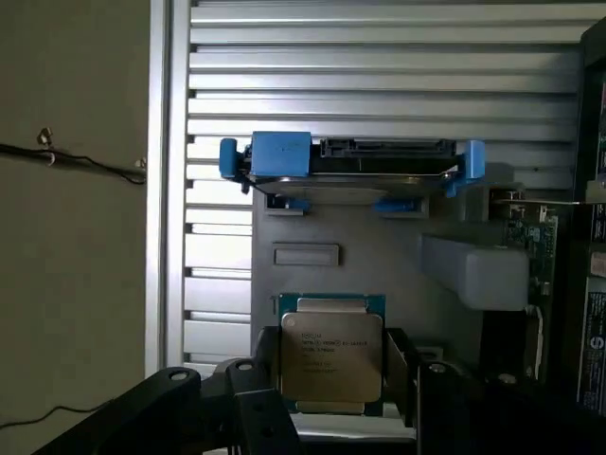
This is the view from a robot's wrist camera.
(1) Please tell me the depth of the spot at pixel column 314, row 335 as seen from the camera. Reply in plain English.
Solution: Somewhere near 13.9 cm.
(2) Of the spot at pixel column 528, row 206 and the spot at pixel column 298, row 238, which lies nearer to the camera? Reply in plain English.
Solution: The spot at pixel column 528, row 206, by the look of it.
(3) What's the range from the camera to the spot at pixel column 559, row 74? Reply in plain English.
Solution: 29.8 cm.
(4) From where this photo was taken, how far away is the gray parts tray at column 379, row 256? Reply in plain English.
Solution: Maybe 30.9 cm.
